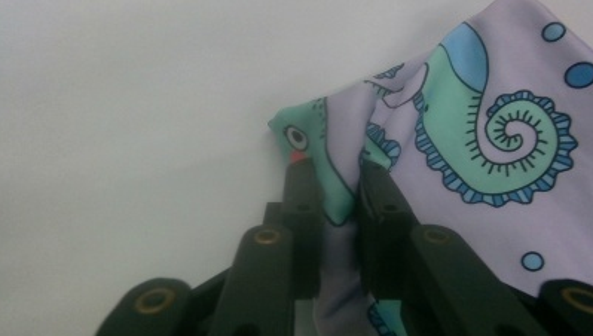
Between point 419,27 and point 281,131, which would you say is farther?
point 419,27

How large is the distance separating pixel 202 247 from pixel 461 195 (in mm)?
93

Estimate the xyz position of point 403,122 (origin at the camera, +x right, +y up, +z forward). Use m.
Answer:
(0.038, 0.016, 0.115)

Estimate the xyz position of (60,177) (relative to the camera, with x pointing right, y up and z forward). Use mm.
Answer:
(-80, -3, 110)

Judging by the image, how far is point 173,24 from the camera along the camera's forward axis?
0.434 feet

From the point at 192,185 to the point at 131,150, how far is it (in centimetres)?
2.5

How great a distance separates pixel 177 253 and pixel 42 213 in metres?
0.05

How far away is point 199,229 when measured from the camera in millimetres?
112

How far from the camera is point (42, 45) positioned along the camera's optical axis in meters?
0.12

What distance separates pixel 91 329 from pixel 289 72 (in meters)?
0.11

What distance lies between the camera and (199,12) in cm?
13.5

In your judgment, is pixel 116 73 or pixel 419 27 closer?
pixel 116 73

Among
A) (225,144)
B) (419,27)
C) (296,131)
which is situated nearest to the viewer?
(296,131)

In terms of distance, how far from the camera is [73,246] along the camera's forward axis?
10.5cm

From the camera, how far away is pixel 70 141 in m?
0.11

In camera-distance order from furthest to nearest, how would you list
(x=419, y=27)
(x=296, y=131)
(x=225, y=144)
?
(x=419, y=27), (x=225, y=144), (x=296, y=131)

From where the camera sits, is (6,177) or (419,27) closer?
(6,177)

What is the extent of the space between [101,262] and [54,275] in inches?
0.55

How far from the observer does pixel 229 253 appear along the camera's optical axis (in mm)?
111

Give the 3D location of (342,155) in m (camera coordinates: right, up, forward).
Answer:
(0.014, 0.004, 0.094)

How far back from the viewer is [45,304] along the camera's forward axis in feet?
0.33

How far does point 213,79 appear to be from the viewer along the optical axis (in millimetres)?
128

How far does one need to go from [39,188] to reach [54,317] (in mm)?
42
